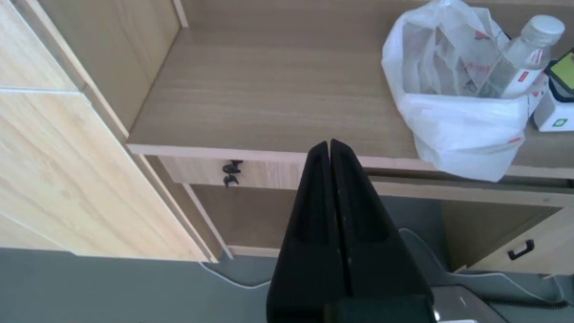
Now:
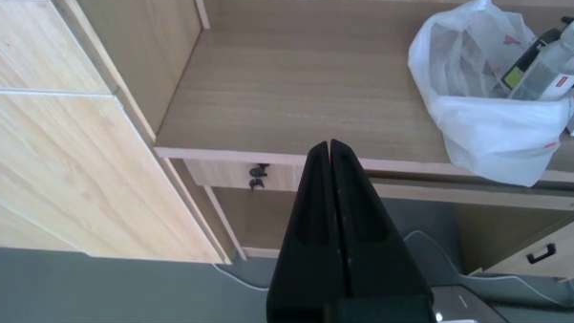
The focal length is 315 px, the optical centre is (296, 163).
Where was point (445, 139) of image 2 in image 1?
[414, 134]
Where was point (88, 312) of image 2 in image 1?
[74, 310]
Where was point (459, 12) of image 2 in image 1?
[428, 9]
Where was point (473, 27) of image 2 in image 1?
[444, 24]
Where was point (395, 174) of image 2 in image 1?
[369, 170]
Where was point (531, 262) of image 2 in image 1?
[512, 258]
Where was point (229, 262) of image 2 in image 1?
[215, 260]
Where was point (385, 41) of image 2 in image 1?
[361, 39]
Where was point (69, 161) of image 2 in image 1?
[44, 159]
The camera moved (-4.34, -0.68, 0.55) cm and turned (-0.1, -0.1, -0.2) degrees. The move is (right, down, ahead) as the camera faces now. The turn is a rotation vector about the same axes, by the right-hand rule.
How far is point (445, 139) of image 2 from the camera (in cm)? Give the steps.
Same point in image 1: (414, 134)
Lens distortion: small
Without the rotation = (414, 134) rotated by (0.1, 0.1, 0.2) degrees = (415, 134)
Parallax in x = 415 - 445 = -30 px
Pixels from centre = 415 - 296 = 119 px
Depth = (focal length · move right - pixels from centre · move ahead) / parallax = (315 · (-4.34) - 119 · 0.55) / (-30) = (-1367.1 - 65.45) / (-30) = -1432.55 / (-30) = 47.8 cm
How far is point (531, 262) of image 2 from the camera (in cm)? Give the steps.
Same point in image 1: (512, 258)
Lens distortion: small
Without the rotation = (512, 258) rotated by (0.1, 0.1, 0.2) degrees = (512, 258)
Parallax in x = 512 - 531 = -19 px
Pixels from centre = 512 - 296 = 216 px
Depth = (focal length · move right - pixels from centre · move ahead) / parallax = (315 · (-4.34) - 216 · 0.55) / (-19) = (-1367.1 - 118.8) / (-19) = -1485.9 / (-19) = 78.2 cm
